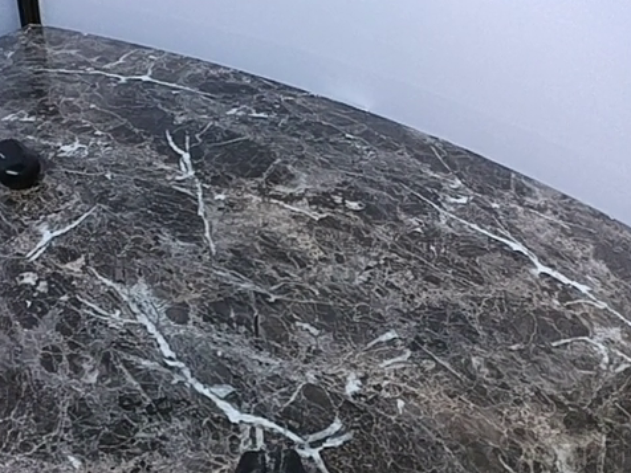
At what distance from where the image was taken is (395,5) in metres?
0.449

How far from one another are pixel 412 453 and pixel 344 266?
141 mm

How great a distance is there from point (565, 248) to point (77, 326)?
0.406 m

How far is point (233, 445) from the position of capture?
21.6cm

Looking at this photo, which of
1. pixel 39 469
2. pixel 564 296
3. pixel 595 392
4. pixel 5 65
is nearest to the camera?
pixel 39 469

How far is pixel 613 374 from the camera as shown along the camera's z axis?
0.939ft

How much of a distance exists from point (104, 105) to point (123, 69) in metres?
0.096

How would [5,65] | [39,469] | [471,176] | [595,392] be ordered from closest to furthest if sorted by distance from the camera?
[39,469] → [595,392] → [471,176] → [5,65]

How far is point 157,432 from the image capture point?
212 millimetres

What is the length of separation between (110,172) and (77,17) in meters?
0.463

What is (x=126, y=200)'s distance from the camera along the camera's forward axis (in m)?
0.336

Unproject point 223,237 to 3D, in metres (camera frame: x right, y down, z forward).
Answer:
(-0.067, 0.001, 0.324)

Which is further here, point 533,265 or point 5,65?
point 5,65

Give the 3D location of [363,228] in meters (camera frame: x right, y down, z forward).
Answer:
(0.038, -0.006, 0.357)

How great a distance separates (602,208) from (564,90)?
0.153 m

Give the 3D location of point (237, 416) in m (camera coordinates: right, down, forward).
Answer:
(-0.040, 0.097, 0.228)

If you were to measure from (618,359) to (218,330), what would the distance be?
0.998 feet

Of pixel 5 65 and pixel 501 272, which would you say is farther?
pixel 5 65

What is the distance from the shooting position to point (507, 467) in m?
0.227

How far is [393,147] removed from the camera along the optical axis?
453 mm

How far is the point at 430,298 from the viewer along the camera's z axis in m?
0.314

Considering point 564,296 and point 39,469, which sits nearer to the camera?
point 39,469

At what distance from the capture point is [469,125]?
49.6 cm
